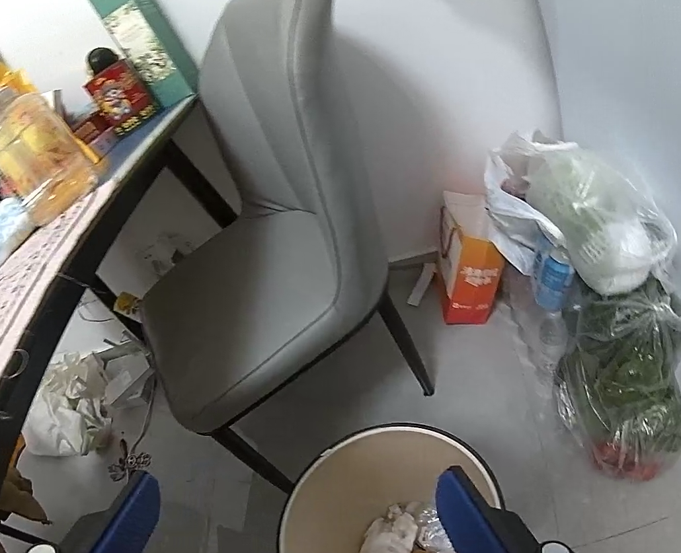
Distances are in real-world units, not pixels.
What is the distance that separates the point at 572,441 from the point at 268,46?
3.043 feet

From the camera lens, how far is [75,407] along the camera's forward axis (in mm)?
1150

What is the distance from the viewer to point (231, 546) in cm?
76.4

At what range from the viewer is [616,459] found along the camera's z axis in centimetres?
54.5

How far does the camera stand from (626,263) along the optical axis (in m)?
0.513

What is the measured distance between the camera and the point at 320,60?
0.404 meters

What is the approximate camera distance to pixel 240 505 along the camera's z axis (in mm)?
841

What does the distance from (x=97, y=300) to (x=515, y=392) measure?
1220 millimetres

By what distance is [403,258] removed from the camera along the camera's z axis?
1.130m

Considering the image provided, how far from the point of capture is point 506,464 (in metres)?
0.715

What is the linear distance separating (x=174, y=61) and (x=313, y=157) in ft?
1.571

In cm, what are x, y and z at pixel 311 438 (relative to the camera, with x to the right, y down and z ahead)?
(-6.5, 38.2, 90.9)

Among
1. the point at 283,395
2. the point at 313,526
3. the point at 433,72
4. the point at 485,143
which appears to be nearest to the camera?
the point at 313,526

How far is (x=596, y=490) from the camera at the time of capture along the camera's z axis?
60.2 cm

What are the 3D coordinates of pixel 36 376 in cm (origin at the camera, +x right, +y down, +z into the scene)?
(-23.0, 6.5, 23.8)

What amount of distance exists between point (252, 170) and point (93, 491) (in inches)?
42.92

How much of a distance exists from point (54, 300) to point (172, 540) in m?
0.863

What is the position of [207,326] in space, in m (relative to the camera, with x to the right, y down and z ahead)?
(-0.219, 0.079, 0.641)

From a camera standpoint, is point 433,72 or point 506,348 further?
point 506,348

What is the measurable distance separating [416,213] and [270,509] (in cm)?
81.2

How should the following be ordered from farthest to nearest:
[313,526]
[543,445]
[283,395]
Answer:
[283,395] → [543,445] → [313,526]

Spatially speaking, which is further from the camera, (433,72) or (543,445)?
(433,72)
